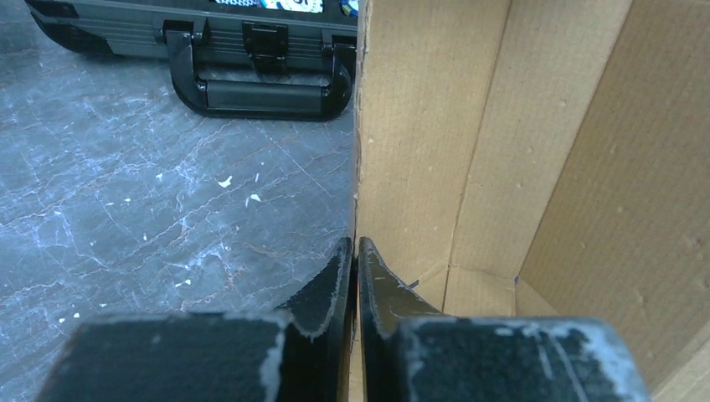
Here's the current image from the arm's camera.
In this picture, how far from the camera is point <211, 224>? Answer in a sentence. Seen from the camera, point <211, 224> lies at a depth of 0.248 meters.
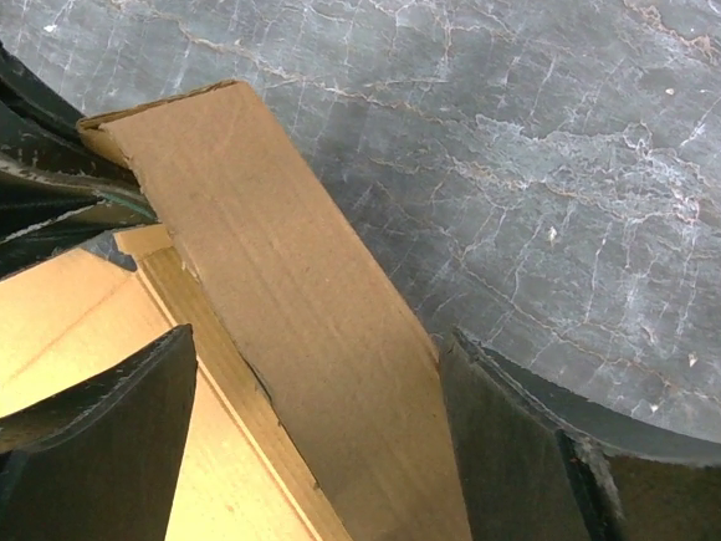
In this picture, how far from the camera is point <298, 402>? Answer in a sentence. Seen from the camera, point <298, 402> lies at a depth of 0.137 meters.
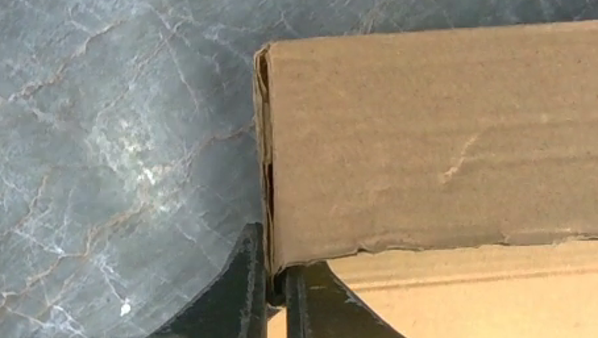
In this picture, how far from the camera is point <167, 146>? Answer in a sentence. Seen from the camera, point <167, 146> lies at a depth of 0.201 meters.
